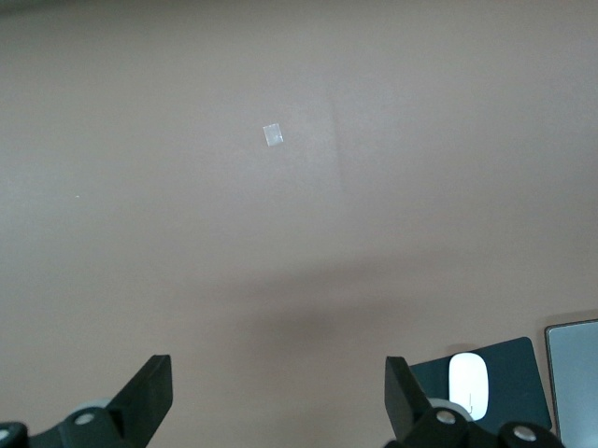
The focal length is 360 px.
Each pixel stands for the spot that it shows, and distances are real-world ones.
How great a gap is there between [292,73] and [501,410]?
617 mm

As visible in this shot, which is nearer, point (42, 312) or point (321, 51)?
point (321, 51)

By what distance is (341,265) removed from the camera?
565mm

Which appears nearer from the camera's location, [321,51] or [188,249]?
[321,51]

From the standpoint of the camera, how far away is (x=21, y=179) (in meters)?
0.573

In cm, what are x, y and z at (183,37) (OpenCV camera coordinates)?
(-17.7, -28.5, 53.7)

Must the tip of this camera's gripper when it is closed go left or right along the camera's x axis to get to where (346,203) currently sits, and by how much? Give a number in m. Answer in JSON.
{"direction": "right", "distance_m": 0.078}

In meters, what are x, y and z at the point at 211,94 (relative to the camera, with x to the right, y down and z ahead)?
(-0.136, -0.202, 0.545)

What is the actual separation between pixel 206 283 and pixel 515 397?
1.716 feet

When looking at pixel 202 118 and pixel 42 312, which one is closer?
pixel 202 118

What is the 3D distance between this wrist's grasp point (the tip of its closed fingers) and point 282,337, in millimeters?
433

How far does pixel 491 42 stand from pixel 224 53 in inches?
15.33

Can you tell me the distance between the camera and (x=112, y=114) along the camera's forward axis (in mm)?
555

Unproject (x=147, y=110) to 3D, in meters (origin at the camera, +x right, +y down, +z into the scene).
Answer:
(-0.237, -0.180, 0.552)

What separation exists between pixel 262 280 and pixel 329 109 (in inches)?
11.10

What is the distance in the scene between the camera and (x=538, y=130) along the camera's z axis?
1.739 feet

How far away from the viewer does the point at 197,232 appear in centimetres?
57.0

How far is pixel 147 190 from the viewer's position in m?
0.566

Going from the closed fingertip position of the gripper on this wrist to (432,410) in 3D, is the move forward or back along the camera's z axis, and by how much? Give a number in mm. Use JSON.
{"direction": "back", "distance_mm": 57}

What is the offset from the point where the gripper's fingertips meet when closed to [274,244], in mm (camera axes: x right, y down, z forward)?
(-33, -37, 402)

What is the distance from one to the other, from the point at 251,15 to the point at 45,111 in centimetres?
35.3

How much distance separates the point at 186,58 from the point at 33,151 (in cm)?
28.6

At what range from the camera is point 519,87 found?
52.5 cm

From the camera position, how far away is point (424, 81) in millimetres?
530

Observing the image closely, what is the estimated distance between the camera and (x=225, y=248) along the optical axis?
57.1cm
